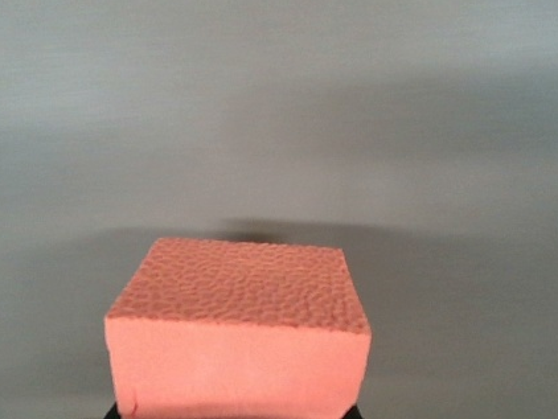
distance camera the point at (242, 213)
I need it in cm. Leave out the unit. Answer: 20.1
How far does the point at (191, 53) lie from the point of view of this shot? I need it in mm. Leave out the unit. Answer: 188
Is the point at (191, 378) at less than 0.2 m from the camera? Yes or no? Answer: yes
